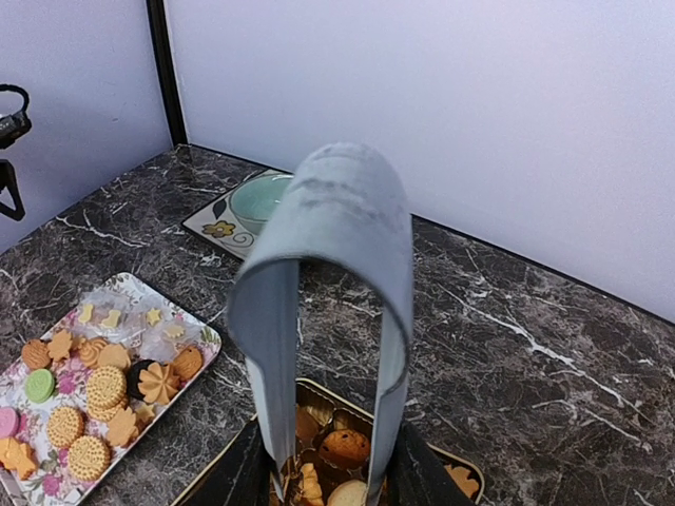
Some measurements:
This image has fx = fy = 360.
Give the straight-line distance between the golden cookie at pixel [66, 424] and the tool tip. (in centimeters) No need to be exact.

Looks like 34 cm.

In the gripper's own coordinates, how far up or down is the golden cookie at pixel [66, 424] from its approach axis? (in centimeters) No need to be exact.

Move the gripper 19 cm down.

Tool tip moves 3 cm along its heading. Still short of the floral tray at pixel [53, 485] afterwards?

Yes

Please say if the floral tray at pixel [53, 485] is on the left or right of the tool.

Going by the photo, left.

